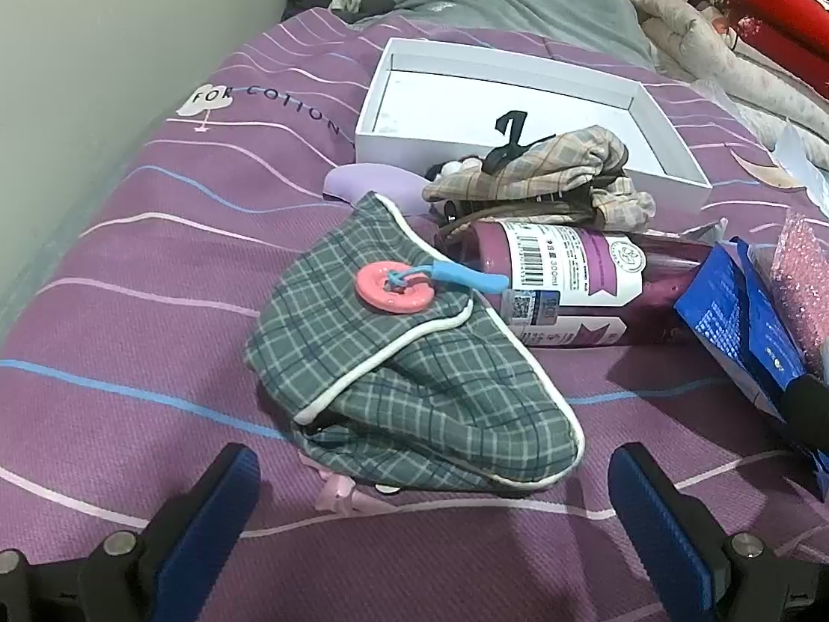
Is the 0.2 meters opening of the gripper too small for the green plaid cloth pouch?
nope
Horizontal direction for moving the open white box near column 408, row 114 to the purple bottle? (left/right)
right
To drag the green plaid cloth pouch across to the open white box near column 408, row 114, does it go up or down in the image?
up
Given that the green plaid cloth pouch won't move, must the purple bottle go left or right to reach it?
left
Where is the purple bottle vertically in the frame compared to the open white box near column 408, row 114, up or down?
down
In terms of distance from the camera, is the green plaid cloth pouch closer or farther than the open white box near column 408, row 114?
closer
